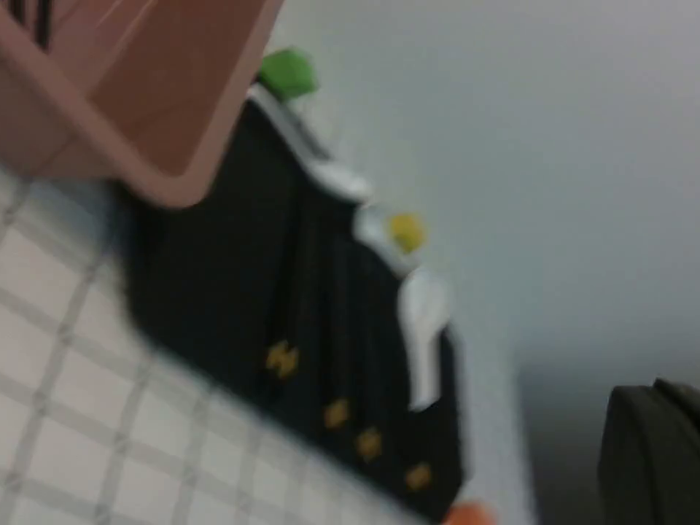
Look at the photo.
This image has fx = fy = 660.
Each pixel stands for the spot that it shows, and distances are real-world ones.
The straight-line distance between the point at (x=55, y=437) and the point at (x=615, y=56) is 0.617m.
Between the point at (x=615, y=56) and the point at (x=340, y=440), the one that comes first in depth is the point at (x=340, y=440).
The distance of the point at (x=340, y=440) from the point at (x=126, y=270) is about 0.256m.
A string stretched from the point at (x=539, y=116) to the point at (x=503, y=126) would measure 0.040m.
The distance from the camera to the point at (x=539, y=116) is 0.713m.
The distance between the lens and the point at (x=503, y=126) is 0.723m.
